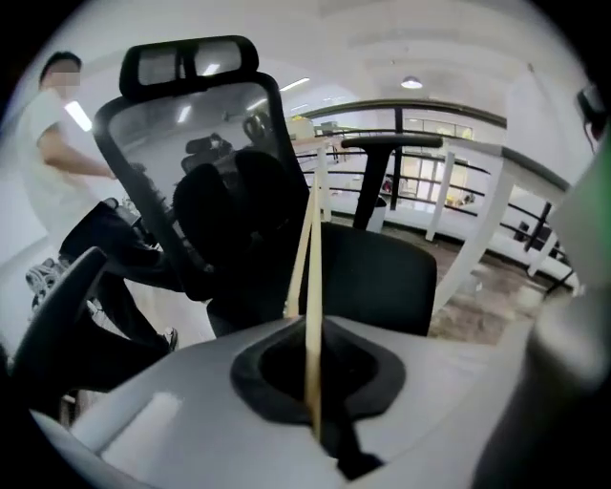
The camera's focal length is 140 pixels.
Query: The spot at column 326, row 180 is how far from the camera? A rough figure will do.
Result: about 1.18 metres
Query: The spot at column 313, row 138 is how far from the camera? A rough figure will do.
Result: about 0.91 metres
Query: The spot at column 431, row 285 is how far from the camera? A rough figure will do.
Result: about 0.28 metres
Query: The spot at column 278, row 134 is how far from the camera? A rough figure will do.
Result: about 0.37 metres
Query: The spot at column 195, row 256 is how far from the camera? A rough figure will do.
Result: about 0.28 metres
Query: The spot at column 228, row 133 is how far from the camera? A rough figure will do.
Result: about 0.28 metres
